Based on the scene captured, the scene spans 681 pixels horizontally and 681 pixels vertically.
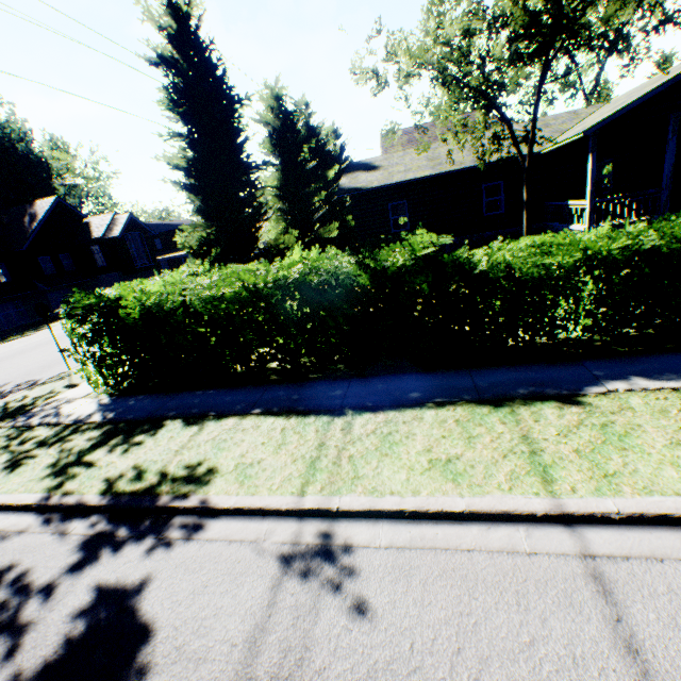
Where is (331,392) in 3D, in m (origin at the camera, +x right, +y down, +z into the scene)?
(-0.17, 0.97, 6.43)

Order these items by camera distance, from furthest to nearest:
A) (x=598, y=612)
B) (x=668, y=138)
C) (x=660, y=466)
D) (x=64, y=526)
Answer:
(x=668, y=138) → (x=64, y=526) → (x=660, y=466) → (x=598, y=612)

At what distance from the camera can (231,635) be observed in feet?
9.34

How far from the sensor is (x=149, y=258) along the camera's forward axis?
37.1 meters

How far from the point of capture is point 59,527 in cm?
448

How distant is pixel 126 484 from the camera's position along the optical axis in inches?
192

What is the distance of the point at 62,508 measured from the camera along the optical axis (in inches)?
187

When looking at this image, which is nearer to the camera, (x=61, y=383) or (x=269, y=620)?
(x=269, y=620)

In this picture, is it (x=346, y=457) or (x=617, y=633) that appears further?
(x=346, y=457)

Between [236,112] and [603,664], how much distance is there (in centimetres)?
1583

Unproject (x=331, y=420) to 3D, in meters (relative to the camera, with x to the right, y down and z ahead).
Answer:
(-0.15, 1.29, 5.47)

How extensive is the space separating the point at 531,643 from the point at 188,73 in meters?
15.3

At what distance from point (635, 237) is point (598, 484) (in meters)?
4.20

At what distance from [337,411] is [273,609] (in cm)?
302

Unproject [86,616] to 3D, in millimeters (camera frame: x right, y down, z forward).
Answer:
(-2414, 2626, 3238)

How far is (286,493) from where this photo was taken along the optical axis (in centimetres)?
413

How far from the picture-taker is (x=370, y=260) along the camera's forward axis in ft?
20.3

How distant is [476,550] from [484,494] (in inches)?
23.7

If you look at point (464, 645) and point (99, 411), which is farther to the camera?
point (99, 411)

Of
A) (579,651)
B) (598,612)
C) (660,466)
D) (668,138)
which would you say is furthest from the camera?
(668,138)

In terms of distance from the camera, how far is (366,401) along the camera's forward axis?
585 centimetres

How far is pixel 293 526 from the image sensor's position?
12.5 ft

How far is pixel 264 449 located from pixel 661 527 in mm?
4484
